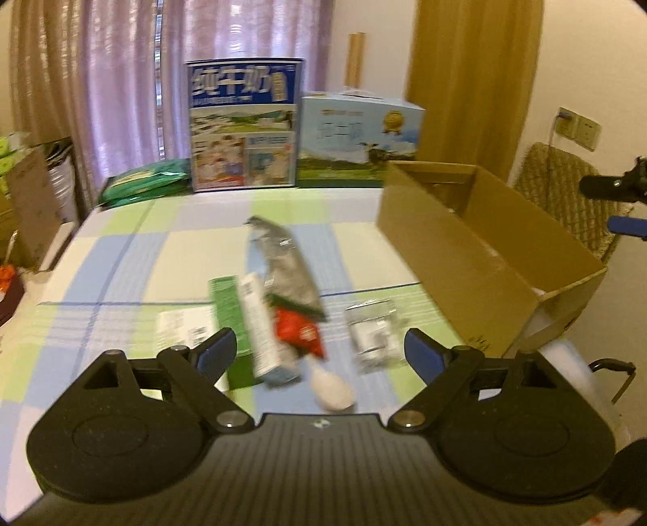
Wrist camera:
Question: From where this photo was taken, how far away is the checked tablecloth at (121, 258) in millimeters?
Answer: Around 415 millimeters.

Question: From where this photo was taken, how far away is the point at (247, 80) in millimeters?
Answer: Around 483 millimeters.

Question: From where this photo was taken, how far away is the point at (475, 196) in millimeters?
Answer: Around 548 millimeters.

Question: From where this photo was taken, how far away is the point at (470, 121) in millimeters?
Answer: Around 776 millimeters.

Question: From where this photo was taken, how far away is the point at (268, 203) in millimeters?
Answer: Around 589 millimeters.

